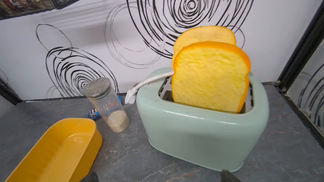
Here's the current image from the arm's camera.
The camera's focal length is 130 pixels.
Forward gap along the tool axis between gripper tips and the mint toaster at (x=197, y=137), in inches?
4.2
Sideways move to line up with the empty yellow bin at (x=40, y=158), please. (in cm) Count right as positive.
-32.5
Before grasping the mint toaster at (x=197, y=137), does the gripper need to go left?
no
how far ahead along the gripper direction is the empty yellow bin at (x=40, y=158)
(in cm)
18.3
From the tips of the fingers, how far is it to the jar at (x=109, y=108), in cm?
27.1
